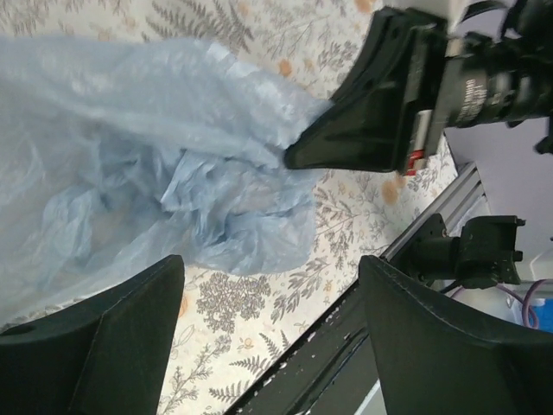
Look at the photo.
Q: If you stretched a string from the spot at pixel (318, 40) straight to the spot at pixel (394, 381), how long would it be? Report lengths in centimetres. A rough figure will do.
A: 48 cm
Q: how far away is the spot at pixel (280, 86) from the camera in this shot
Report lengths in centimetres. A rough figure will do.
A: 24 cm
Q: How far does the camera sit from the spot at pixel (429, 110)? Report lengths in centimetres. A rough figure will do.
A: 24 cm
